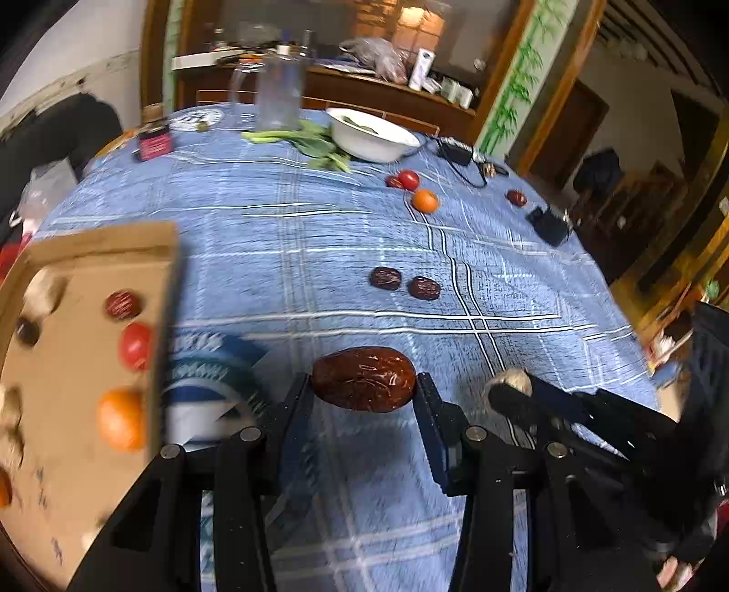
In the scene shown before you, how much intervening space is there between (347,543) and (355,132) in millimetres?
429

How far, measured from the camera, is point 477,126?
30.94 inches

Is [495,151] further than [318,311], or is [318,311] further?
[495,151]

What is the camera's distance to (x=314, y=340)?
0.188 meters

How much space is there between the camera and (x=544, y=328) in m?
0.254

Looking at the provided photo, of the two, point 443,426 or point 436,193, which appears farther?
point 436,193

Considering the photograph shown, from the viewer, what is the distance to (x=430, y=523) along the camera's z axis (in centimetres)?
12.3

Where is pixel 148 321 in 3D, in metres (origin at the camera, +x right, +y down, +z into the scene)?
(-0.153, 0.010, 0.157)

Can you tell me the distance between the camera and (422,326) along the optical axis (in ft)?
0.718

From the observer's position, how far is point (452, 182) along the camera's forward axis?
0.415m

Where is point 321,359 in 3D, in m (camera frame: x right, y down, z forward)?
(-0.017, 0.022, 0.114)

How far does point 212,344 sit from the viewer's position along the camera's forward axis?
0.165 m

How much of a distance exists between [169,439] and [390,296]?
194mm

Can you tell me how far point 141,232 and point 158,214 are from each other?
0.072m

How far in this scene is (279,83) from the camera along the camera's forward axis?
0.307 meters

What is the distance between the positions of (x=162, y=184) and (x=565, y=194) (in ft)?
15.731

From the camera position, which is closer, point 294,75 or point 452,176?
point 294,75

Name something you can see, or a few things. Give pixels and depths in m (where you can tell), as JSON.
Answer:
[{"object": "red date", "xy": [363, 385], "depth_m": 0.107}, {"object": "cardboard box", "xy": [69, 355]}]
